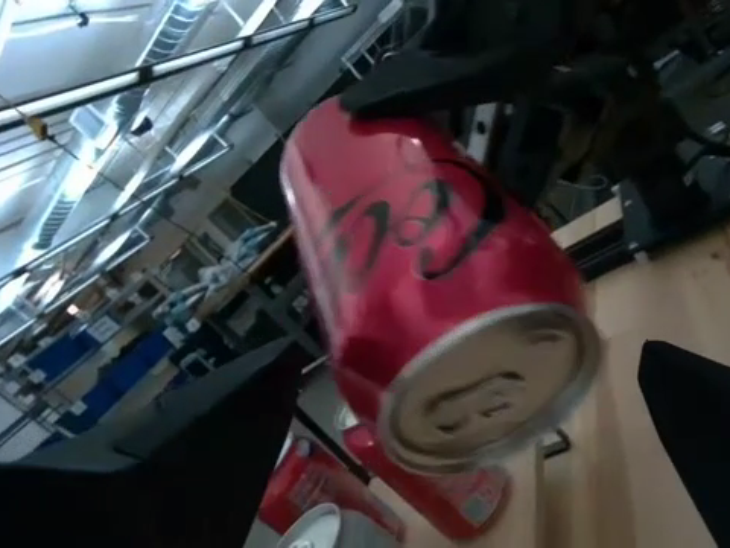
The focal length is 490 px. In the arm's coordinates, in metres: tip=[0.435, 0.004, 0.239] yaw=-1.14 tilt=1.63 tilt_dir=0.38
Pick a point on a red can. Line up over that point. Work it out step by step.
Red can: at (447, 288)
Where the gripper would land: (491, 380)
Gap right in the image ≈ 0.005 m, ignoring height (the point only appears left of the landing spot because of the viewpoint)
Gap up in the image ≈ -0.003 m
Image right, in the arm's axes = (cos(yaw), sin(yaw)) = (cos(-1.14), sin(-1.14)) = (0.418, -0.909)
Image up, in the arm's axes = (-sin(yaw), cos(yaw)) = (0.909, 0.418)
Move = gap right × image right + gap up × image up = 0.005 × (0.418, -0.909) + (-0.003) × (0.909, 0.418) = (-0.001, -0.006) m
Goal = tip + move = (0.435, 0.004) + (-0.001, -0.006) = (0.434, -0.002) m
Length of the move = √((-0.001)² + (-0.006)²) = 0.006 m
Lined up already (within 0.02 m)? 0.006 < 0.02, so yes
